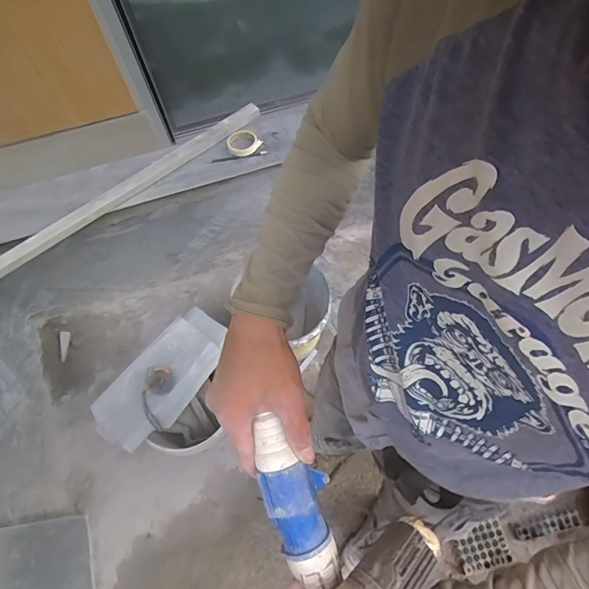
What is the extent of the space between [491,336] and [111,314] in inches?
63.28

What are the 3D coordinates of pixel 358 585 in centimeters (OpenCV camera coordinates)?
(5.5, 24.9, 33.6)

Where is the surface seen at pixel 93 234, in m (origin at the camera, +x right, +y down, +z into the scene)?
(-0.622, -0.185, 1.212)

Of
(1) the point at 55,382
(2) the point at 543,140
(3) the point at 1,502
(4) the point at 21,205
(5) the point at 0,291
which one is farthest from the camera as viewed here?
(1) the point at 55,382

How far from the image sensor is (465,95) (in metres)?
0.199

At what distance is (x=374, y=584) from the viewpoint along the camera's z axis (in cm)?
33.3

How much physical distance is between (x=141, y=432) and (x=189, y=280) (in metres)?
0.716

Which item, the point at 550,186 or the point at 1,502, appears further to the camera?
the point at 1,502

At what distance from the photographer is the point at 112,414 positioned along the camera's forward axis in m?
1.066

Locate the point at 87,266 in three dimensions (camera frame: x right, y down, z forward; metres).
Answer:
(-0.718, -0.097, 1.362)

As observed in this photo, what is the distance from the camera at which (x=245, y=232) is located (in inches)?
57.92

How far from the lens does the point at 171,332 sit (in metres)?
1.158

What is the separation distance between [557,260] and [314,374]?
1.384 m

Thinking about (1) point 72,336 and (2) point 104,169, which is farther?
(1) point 72,336

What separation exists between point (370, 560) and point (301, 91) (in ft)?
5.461

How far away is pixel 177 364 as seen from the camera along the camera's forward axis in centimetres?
110.5

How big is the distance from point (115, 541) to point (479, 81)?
1.540 metres

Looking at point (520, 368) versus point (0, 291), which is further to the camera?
point (0, 291)

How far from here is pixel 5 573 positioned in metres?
0.936

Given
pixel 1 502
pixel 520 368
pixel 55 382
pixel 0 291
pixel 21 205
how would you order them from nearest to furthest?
pixel 520 368 < pixel 1 502 < pixel 21 205 < pixel 0 291 < pixel 55 382

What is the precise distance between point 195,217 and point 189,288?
45.0cm

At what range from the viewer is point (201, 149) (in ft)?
3.817

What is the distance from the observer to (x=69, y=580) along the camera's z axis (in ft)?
3.618
